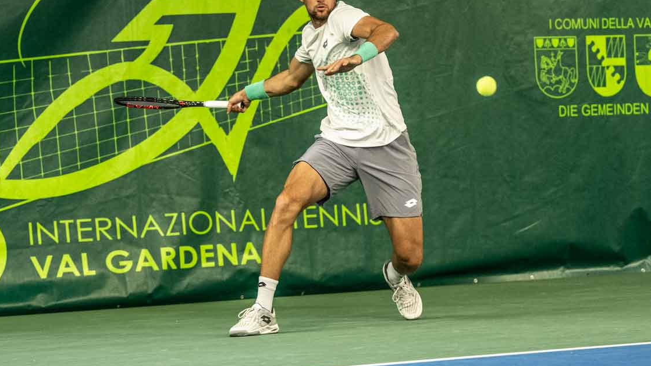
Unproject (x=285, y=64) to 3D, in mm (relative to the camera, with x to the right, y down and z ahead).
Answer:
(-236, -700, 15992)

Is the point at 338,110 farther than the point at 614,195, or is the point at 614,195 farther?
the point at 614,195

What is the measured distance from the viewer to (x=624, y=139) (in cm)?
1726

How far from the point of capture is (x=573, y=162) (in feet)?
55.9

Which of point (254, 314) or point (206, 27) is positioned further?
point (206, 27)

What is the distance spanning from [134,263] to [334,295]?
123cm

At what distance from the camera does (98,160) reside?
607 inches

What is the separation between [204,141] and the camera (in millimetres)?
15774

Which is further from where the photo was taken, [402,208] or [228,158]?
[228,158]

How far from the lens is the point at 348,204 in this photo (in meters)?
16.3

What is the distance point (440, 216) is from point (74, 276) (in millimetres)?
2438

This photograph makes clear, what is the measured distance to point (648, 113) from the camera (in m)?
17.4

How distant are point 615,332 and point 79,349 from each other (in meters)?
2.27

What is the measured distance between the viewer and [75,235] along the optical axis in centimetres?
1537

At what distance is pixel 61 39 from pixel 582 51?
11.8ft

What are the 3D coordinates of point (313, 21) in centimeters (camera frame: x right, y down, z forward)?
(-5, -73, 1234)

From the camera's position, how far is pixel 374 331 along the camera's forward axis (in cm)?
1188

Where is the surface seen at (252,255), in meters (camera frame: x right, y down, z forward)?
(-0.43, 0.42, 15.92)

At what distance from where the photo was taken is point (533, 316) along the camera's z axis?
12757mm

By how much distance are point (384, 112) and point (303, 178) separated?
59 centimetres

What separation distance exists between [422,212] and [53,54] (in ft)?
7.85
